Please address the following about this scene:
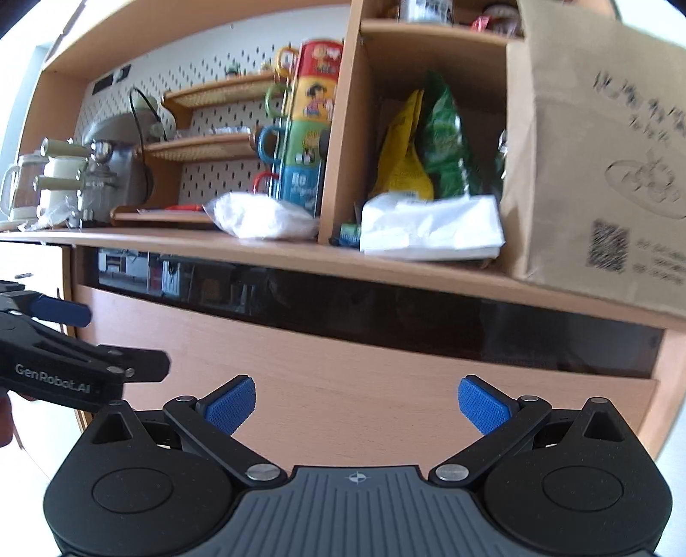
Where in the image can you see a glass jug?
(19,189)

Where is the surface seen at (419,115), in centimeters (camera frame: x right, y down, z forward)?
(8.2, -24.0, 36.5)

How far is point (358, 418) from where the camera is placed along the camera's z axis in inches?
10.65

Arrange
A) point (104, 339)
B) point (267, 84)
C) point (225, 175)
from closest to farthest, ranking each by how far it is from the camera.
point (104, 339) → point (267, 84) → point (225, 175)

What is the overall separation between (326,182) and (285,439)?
0.877 ft

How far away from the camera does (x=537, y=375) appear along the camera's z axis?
0.771ft

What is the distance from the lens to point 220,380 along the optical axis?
0.961 ft

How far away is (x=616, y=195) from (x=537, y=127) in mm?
73

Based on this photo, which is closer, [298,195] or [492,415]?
[492,415]

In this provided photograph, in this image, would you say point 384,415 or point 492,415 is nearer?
point 492,415

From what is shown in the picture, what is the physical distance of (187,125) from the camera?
23.09 inches

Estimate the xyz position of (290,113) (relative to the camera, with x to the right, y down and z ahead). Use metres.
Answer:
(-0.097, -0.273, 0.409)

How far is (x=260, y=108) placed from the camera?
0.56 metres

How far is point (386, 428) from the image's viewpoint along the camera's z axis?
26.7 centimetres

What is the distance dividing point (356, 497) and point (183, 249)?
0.843 ft

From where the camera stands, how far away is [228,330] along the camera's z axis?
279mm

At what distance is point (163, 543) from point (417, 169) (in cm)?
42.1

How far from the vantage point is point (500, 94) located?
389 mm
